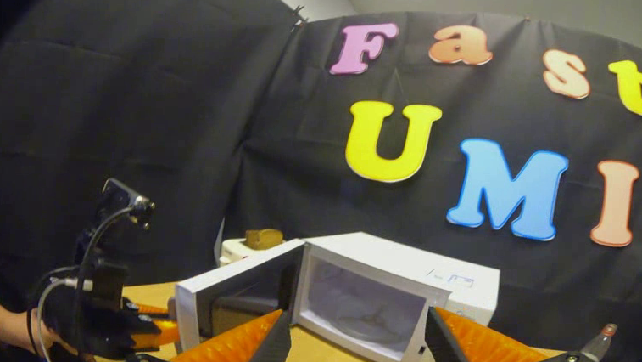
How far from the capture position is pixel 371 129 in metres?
0.963

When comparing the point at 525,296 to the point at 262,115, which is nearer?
the point at 525,296

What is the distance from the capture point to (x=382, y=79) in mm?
988

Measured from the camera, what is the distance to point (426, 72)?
898 millimetres

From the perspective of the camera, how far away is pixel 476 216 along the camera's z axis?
70.3cm

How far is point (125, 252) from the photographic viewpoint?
1018 millimetres

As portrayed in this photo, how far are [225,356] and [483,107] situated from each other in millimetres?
948

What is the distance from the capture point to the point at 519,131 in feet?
2.184

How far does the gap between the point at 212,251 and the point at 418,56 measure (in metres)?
1.239

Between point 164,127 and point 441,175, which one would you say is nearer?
point 441,175

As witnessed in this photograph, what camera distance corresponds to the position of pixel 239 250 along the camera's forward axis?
0.634 metres

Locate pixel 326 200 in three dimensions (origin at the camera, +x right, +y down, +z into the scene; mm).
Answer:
(22, 80, 1009)

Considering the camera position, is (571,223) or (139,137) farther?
(139,137)

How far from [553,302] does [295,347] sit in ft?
2.364

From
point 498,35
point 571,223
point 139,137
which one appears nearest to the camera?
point 571,223

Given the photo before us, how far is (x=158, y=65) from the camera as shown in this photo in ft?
3.516

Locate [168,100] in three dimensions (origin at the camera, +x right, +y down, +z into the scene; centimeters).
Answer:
(-75.4, -45.1, 112.9)

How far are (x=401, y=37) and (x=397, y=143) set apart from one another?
0.570 m

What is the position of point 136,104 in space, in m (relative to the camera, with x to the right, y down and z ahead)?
(-0.894, -0.426, 1.040)

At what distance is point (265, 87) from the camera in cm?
128.2

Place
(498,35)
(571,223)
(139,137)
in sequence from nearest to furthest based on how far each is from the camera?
(571,223) → (498,35) → (139,137)

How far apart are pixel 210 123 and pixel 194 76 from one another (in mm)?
322

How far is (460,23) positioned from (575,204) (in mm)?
922
